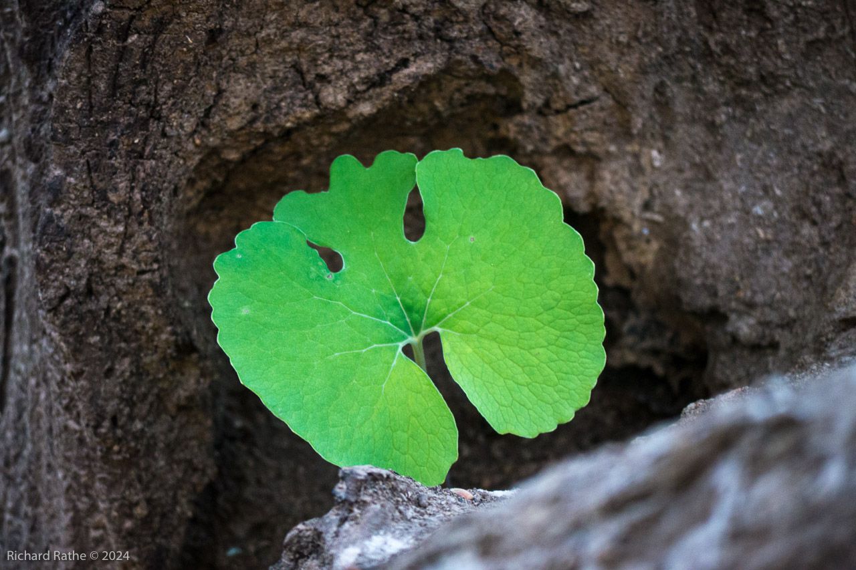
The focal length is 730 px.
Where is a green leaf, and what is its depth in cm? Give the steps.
Location: (411, 296)
Opposite edges: (216, 323), (596, 296)
Size in the image = sqrt((596 - 216)**2 + (323 - 296)**2) = 381 px
Physical size ~ 11.5 cm
Depth = focal length * physical size / size in the image = 730 * 11.5 / 381 = 22.0 cm
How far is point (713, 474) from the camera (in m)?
0.13
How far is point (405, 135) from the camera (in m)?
0.28
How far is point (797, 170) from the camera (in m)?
0.26
